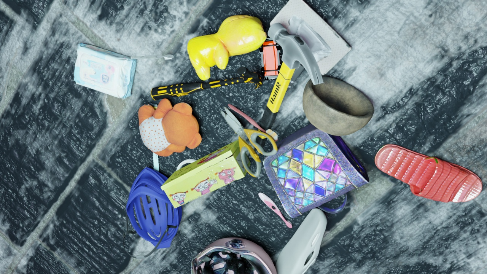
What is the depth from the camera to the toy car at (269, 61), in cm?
85.2
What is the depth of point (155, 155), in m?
1.010
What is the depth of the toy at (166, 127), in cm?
95.7
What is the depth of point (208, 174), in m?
0.899
